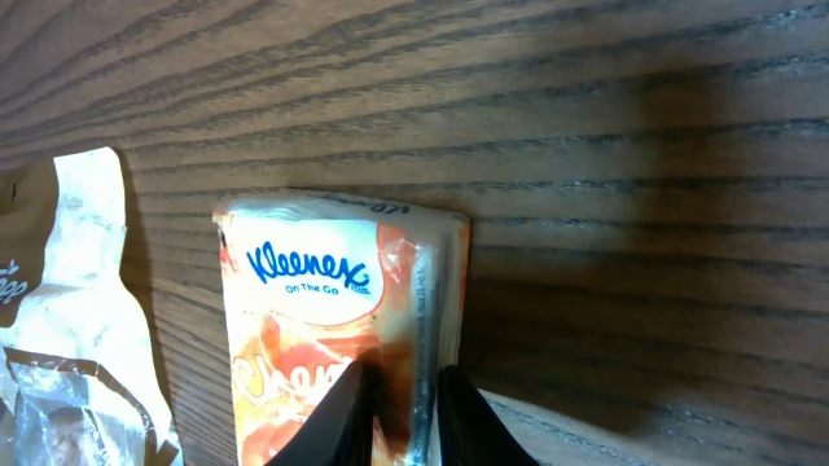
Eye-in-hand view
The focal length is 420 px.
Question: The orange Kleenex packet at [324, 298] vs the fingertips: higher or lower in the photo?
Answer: higher

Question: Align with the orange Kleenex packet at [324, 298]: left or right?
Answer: left

